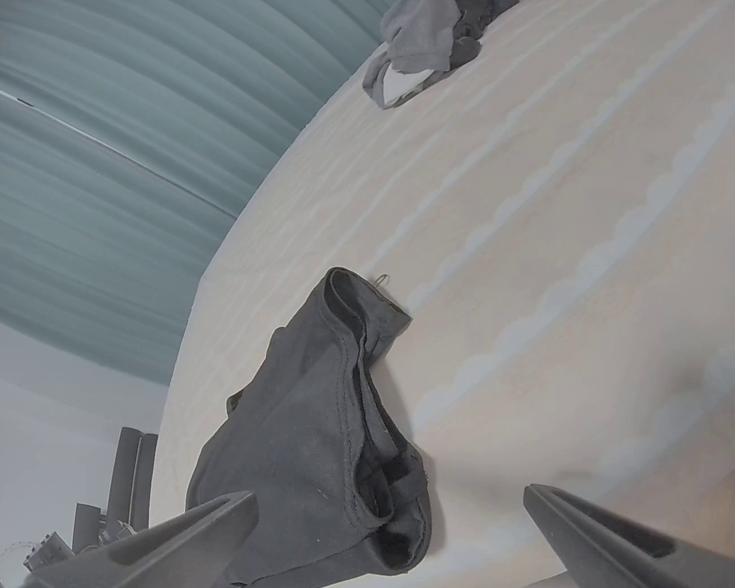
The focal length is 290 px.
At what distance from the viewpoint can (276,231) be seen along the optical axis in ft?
1.93

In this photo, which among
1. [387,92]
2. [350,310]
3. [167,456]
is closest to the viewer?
[350,310]

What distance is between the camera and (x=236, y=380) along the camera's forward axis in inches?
15.71

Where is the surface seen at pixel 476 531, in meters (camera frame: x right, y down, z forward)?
(0.050, 0.108, 0.101)

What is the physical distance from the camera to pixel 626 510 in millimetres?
68

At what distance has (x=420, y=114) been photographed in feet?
1.18

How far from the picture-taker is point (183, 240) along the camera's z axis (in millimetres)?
1633

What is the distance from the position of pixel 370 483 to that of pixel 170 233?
1.93 metres

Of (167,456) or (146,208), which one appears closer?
(167,456)

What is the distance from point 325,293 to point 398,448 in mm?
121

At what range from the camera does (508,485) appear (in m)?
0.10

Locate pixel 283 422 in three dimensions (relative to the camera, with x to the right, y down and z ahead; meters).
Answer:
(-0.066, 0.097, 0.207)

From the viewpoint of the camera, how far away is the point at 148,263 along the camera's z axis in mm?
1638

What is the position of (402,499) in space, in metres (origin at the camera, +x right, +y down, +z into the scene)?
(0.017, 0.099, 0.120)

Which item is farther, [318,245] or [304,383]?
[318,245]

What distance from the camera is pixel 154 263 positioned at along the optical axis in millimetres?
1648

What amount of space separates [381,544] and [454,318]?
133mm

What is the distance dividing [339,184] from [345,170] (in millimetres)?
32

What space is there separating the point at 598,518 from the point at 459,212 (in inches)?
8.12

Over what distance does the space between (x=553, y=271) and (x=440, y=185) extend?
14.1cm

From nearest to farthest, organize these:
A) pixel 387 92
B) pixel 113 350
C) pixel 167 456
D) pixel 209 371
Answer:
pixel 387 92 → pixel 209 371 → pixel 167 456 → pixel 113 350

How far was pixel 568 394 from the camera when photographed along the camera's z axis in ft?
0.35

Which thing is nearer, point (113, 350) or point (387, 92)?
point (387, 92)
